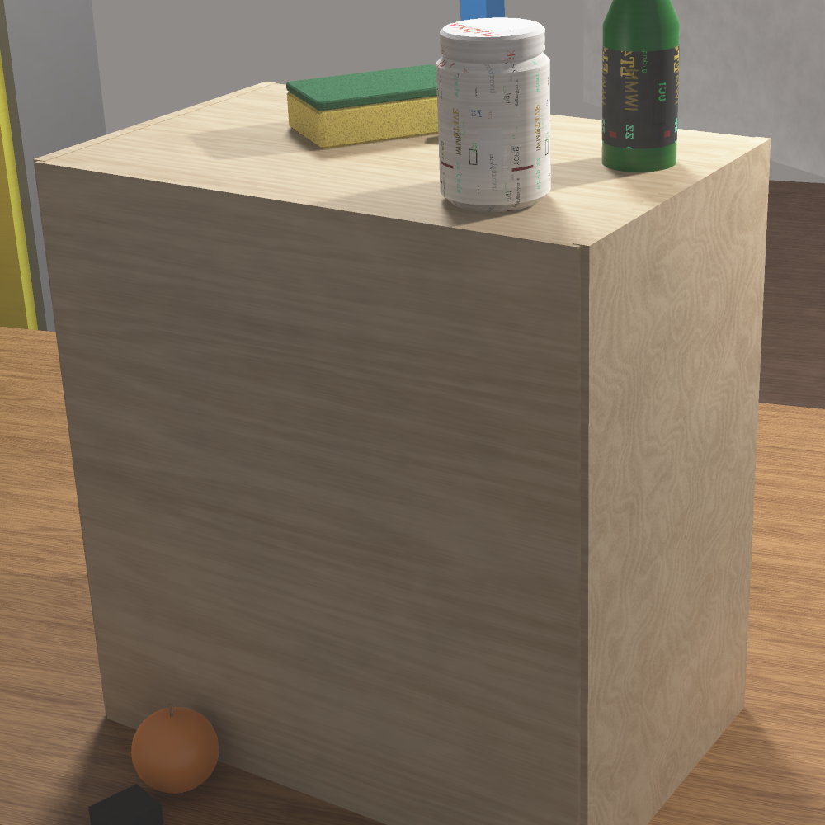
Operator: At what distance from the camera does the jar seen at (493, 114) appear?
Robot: Its depth is about 97.4 centimetres.
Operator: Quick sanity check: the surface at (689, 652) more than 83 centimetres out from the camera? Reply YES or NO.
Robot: YES.
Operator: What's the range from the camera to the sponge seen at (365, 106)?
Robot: I'd estimate 115.1 centimetres.
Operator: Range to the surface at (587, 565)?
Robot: Depth: 101.6 centimetres.
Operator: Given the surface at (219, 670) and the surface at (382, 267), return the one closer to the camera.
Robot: The surface at (382, 267) is nearer.
